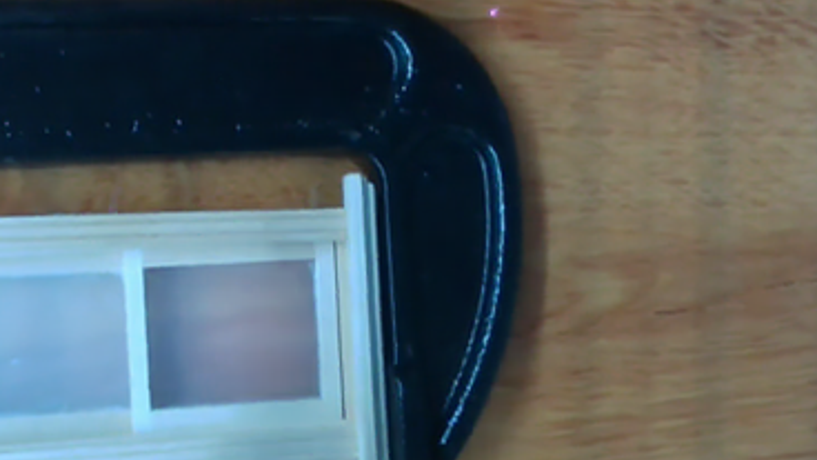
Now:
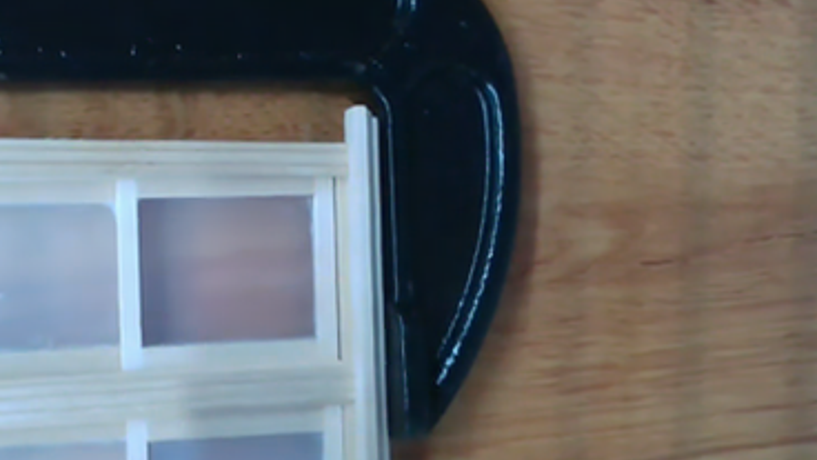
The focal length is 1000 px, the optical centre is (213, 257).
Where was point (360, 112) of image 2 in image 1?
[356, 179]
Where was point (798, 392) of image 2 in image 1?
out of view
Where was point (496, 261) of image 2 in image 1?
[498, 319]
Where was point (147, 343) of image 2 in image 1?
[156, 406]
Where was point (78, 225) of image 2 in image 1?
[89, 294]
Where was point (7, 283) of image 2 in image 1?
[23, 350]
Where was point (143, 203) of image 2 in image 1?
[149, 272]
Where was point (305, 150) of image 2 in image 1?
[304, 216]
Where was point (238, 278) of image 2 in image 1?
[244, 340]
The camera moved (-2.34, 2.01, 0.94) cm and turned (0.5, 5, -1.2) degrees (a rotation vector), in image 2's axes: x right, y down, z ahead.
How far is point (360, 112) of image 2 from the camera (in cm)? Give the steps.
Match in image 1: (356, 179)
Lens distortion: small
Corrected for the turn = (356, 179) rotated by (-0.5, -5, 1.2) degrees = (269, 190)
Disparity in x = 269 - 360 = -91 px
Pixels from centre = 269 - 213 = 56 px
Depth = (focal length * move right - pixels from centre * move ahead) / disparity = (1000 * (-2.34) - 56 * 0.94) / (-91) = (-2340 - 52.64) / (-91) = -2392.64 / (-91) = 26.3 cm
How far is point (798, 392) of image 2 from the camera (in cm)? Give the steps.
Match in image 1: out of view, so can't triangulate
Estimated depth ~ 31.7 cm
